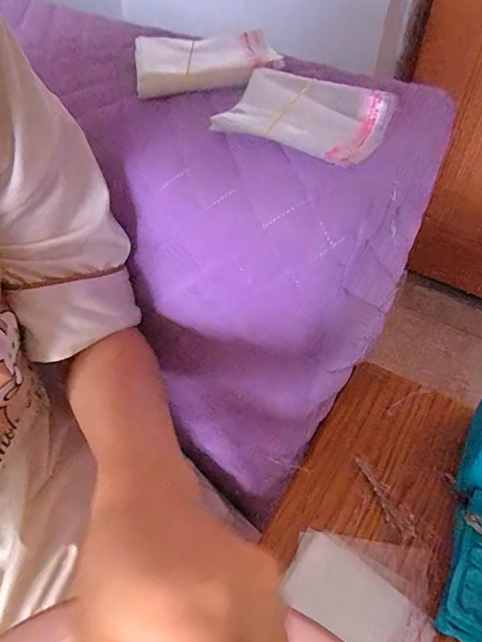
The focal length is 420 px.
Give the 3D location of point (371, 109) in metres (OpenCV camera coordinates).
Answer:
(0.080, -0.129, 0.257)

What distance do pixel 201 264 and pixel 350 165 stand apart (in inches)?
4.58

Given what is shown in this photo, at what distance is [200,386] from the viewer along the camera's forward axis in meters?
0.361

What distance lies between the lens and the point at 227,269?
0.285 m

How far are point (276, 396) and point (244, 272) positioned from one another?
106mm

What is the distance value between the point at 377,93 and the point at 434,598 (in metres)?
0.344

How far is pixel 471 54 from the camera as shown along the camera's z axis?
26.88 inches

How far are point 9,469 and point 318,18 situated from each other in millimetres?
392

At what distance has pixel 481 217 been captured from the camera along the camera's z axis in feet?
3.523

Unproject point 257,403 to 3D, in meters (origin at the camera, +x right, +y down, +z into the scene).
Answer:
(0.013, 0.067, 0.342)

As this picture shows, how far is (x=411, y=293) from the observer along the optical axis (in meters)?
1.207

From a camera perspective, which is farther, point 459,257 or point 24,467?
point 459,257

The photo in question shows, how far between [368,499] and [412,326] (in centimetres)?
91.1

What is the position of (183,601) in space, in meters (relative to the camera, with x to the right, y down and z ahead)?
(-0.015, 0.075, 0.113)

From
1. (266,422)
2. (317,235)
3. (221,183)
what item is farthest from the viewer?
(266,422)

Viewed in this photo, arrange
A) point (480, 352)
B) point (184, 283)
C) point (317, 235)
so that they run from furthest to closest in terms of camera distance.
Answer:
point (480, 352) → point (184, 283) → point (317, 235)

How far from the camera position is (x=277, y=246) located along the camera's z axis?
0.254 m

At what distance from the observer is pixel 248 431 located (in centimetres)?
36.1

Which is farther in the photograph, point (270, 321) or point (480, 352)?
point (480, 352)

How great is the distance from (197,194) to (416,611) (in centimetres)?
32.8

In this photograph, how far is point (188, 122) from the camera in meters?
0.289

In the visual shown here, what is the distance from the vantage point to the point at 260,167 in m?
0.266

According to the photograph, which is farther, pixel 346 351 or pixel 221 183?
pixel 346 351
